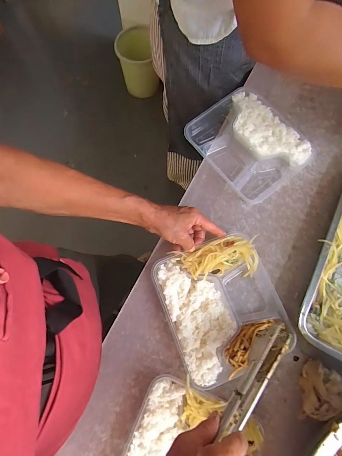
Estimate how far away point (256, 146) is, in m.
0.502
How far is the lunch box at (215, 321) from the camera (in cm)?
43.9
